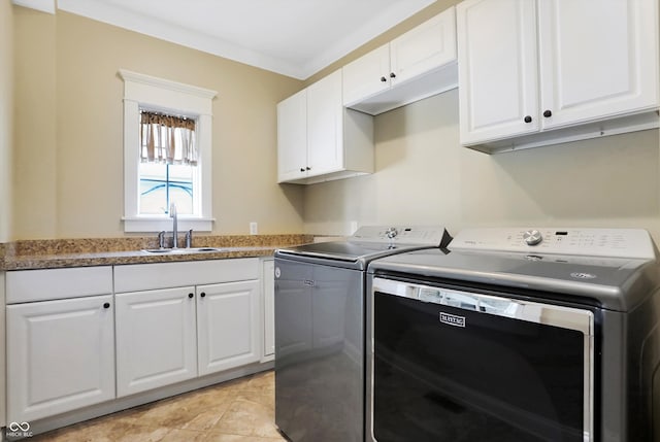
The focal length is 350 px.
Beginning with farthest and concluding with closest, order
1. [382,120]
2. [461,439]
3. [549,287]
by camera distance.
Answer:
[382,120], [461,439], [549,287]

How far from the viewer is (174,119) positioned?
273 centimetres

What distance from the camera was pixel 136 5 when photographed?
2391mm

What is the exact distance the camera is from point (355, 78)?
2.34 metres

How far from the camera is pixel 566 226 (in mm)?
1591

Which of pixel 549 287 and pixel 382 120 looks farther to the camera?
pixel 382 120

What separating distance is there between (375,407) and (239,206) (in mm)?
2073

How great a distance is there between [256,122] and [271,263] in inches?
52.0

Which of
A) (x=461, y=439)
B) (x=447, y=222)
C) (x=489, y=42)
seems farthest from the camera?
(x=447, y=222)

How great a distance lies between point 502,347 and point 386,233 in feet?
4.16

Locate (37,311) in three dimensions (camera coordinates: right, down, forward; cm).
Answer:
(-145, 45, 174)

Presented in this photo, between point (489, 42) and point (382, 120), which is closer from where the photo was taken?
point (489, 42)

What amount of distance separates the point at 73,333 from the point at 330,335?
1.37 meters

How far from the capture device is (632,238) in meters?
1.27

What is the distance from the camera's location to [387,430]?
4.32 feet

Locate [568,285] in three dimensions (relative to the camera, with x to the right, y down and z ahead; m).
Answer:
(0.59, 0.16, 0.86)

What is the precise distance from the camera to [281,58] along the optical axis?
10.3 ft

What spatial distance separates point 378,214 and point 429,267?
139 centimetres

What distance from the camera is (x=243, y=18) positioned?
8.25 feet

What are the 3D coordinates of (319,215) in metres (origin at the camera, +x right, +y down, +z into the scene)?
(-0.10, -0.05, 3.17)

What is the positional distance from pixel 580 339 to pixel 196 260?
6.50 feet

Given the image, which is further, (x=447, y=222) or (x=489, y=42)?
(x=447, y=222)

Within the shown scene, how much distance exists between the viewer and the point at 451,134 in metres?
2.10
